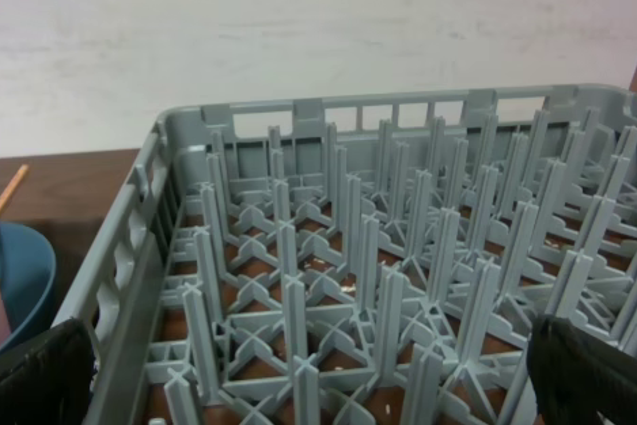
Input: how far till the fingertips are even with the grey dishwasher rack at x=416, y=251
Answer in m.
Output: 0.235
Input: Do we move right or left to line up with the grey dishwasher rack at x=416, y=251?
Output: right
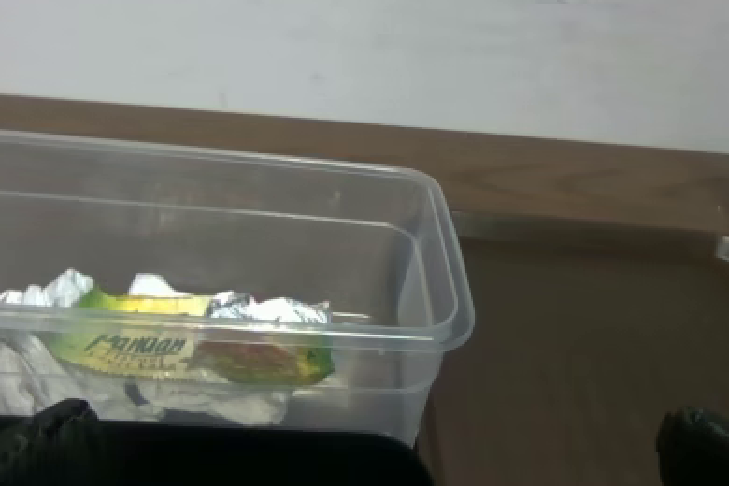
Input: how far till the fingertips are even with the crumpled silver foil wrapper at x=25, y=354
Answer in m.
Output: 0.103
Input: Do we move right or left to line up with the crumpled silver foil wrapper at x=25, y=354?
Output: left
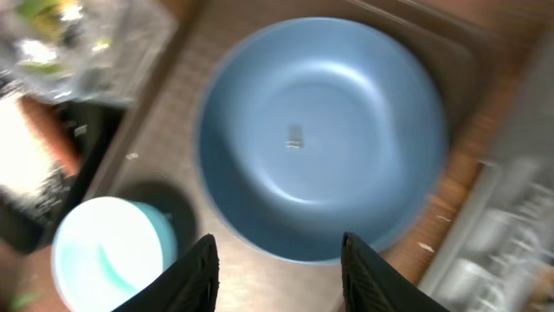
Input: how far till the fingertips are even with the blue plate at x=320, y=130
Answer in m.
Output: 0.186
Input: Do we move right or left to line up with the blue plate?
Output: right
